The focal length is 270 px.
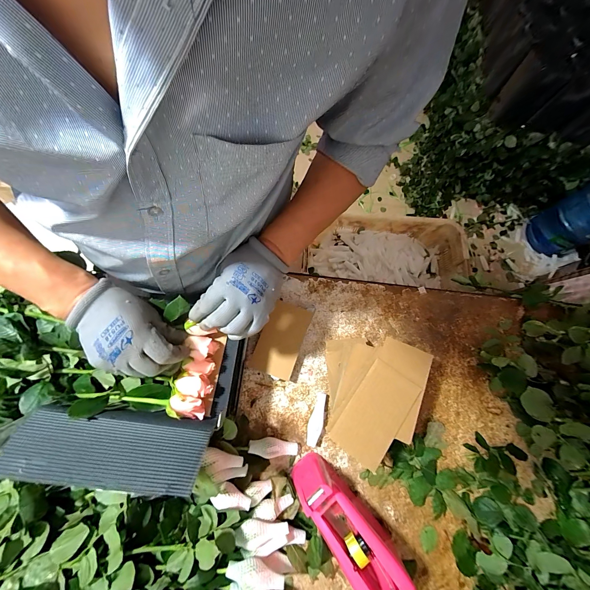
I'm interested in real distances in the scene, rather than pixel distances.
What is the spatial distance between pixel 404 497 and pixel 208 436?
0.379 m

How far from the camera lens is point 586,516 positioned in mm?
447

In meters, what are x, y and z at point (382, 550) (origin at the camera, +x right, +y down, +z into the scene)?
(0.122, 0.355, 0.373)

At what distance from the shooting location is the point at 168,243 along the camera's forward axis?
278mm

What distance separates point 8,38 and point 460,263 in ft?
4.136

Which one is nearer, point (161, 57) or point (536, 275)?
point (161, 57)

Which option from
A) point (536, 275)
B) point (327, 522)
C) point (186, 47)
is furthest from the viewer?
point (536, 275)

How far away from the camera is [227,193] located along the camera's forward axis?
23.2 cm

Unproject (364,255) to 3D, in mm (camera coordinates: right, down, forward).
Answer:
(297, -171, 1149)

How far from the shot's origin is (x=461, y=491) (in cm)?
47.5

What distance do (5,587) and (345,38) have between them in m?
0.673

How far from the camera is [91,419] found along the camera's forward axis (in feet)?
1.052

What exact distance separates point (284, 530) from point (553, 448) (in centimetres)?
49.4

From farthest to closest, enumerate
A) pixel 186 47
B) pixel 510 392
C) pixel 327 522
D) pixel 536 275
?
pixel 536 275 > pixel 510 392 > pixel 327 522 > pixel 186 47

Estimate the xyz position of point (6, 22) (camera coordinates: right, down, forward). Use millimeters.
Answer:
(-122, -116, 114)

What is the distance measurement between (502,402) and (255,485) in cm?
48.2

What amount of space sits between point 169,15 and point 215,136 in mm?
69

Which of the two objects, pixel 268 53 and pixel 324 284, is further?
pixel 324 284

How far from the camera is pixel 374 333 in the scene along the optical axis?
54.5cm

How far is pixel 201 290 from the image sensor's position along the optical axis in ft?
1.321

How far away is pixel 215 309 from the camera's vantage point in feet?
1.096

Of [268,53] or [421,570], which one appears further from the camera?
[421,570]

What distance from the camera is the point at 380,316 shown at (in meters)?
0.552
